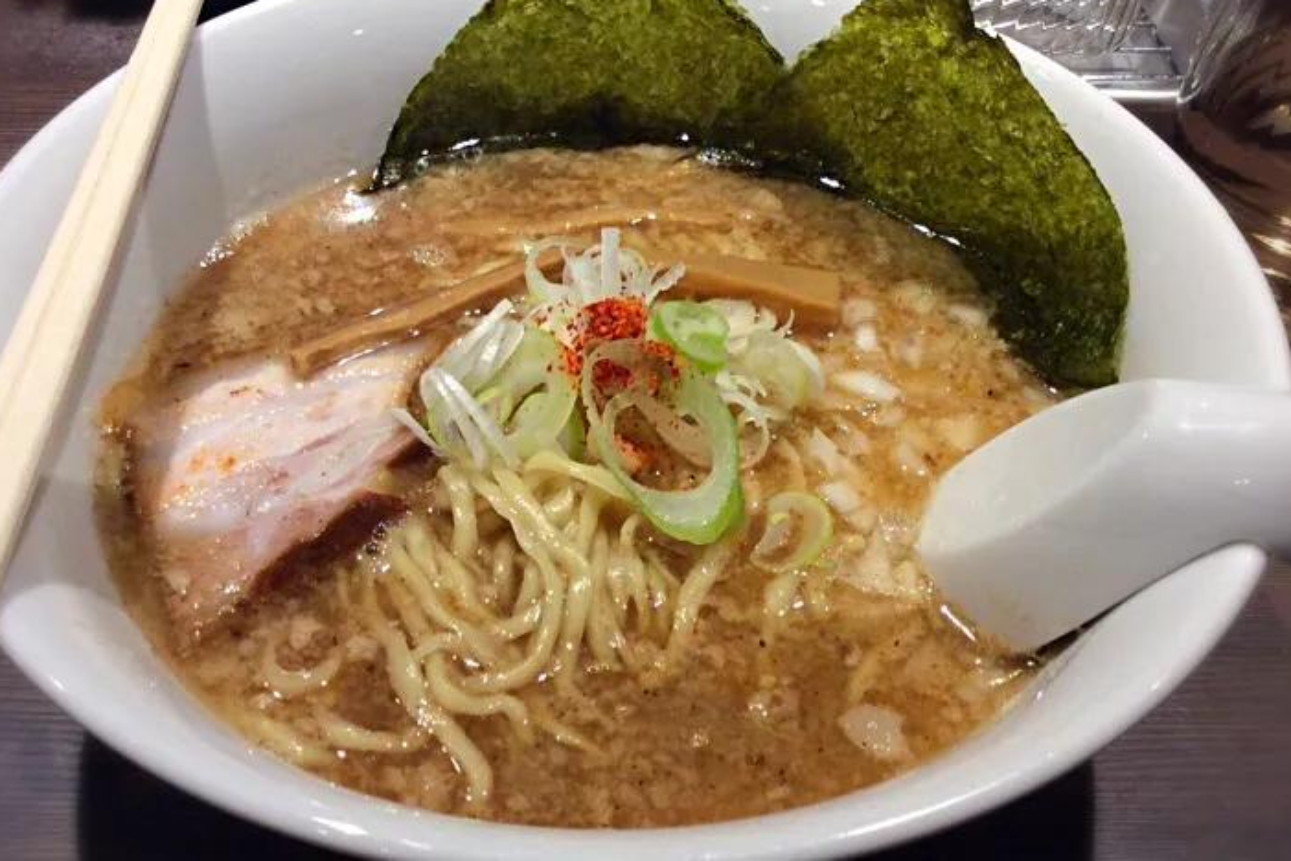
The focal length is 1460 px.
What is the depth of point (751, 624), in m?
0.202
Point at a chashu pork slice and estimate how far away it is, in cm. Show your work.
Position in the image: (262, 470)
Endpoints: (155, 551), (431, 344)
Size in the image = sqrt((431 - 155)^2 + (551 - 344)^2) = 345 px
Physical size: about 5.0 cm
Distance from the camera = focal length * physical size / size in the image = 1460 * 5.0 / 345 = 21.2 cm
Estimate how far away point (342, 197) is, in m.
0.256
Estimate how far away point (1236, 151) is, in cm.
29.4
